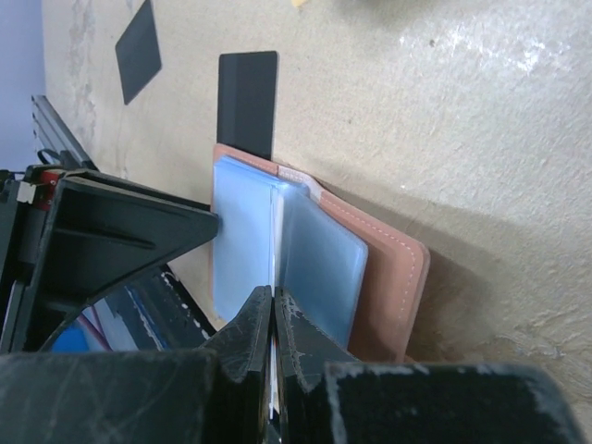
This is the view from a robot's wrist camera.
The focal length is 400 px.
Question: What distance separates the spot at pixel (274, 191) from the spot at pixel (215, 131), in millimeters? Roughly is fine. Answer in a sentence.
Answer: The distance from the spot at pixel (274, 191) to the spot at pixel (215, 131) is 90 millimeters.

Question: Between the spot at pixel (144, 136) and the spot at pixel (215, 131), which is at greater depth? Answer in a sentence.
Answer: Of the spot at pixel (144, 136) and the spot at pixel (215, 131), the camera is farther from the spot at pixel (144, 136).

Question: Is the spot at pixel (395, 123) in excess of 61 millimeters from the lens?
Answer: yes

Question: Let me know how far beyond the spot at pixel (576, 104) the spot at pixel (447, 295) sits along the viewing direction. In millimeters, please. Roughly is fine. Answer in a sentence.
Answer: The depth of the spot at pixel (447, 295) exceeds that of the spot at pixel (576, 104) by 35 millimeters.

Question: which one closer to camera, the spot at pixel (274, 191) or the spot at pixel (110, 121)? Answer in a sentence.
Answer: The nearer to the camera, of the spot at pixel (274, 191) and the spot at pixel (110, 121), is the spot at pixel (274, 191).

